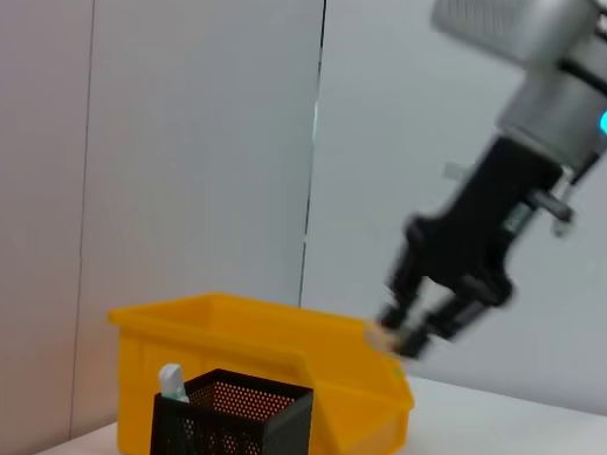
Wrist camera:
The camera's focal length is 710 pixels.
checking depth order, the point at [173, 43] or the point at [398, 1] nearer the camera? point at [173, 43]
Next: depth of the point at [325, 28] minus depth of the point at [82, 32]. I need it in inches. 13.8
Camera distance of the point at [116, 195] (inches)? 25.5
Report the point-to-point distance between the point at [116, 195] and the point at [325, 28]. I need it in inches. 16.9
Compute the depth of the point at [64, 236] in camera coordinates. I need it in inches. 23.6
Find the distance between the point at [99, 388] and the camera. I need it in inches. 25.8
